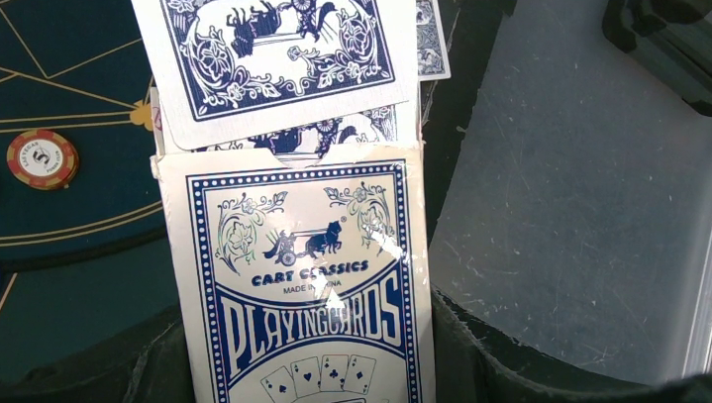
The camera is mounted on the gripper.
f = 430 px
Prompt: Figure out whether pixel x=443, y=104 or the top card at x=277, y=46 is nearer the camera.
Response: the top card at x=277, y=46

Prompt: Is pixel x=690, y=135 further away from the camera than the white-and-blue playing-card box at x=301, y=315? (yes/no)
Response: yes

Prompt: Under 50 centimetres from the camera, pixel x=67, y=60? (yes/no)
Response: yes

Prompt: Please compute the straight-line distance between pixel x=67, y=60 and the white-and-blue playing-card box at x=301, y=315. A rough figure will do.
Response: about 32 centimetres

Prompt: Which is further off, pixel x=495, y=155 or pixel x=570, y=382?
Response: pixel x=495, y=155

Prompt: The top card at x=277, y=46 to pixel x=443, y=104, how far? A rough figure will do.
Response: about 35 centimetres

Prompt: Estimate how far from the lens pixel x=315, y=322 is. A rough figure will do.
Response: about 11 centimetres

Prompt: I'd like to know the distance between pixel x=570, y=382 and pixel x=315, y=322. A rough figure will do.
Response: about 6 centimetres

